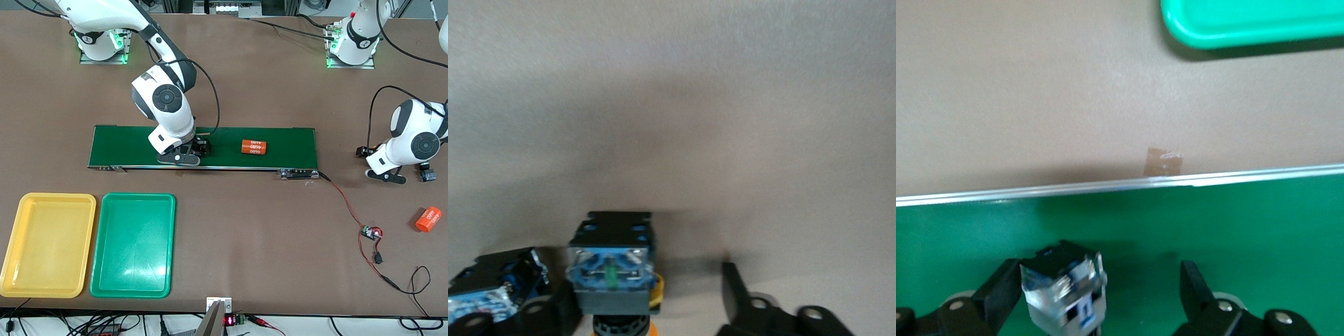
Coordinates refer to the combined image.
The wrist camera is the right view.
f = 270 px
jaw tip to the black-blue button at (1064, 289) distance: 3.7 cm
